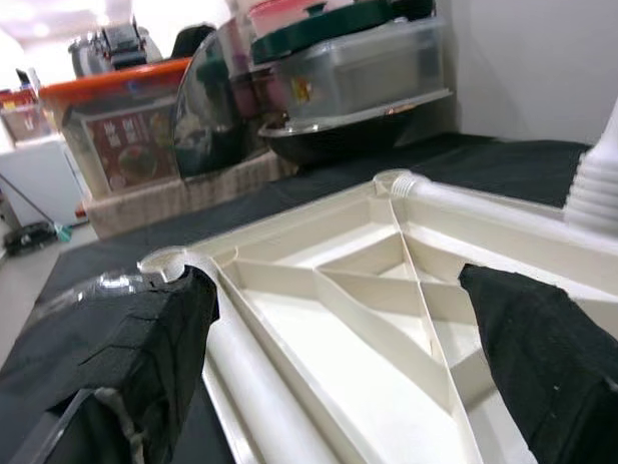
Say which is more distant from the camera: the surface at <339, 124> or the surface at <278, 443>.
The surface at <339, 124>.
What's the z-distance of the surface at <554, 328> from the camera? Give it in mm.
Around 71 mm.
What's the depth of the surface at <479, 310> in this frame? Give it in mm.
Around 98 mm.
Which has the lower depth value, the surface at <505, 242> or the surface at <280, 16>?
The surface at <505, 242>.
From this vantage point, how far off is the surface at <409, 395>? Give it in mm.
Around 245 mm.
